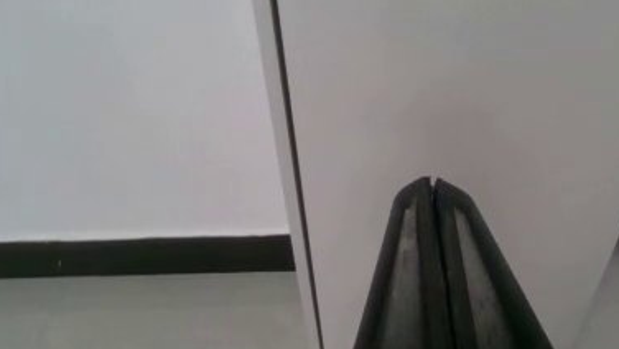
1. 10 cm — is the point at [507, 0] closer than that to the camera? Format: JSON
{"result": false}
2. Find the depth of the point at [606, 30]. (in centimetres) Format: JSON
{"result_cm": 32.6}
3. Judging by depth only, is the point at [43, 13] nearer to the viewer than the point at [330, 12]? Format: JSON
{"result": false}
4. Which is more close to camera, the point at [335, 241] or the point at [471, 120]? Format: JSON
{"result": "point at [471, 120]"}
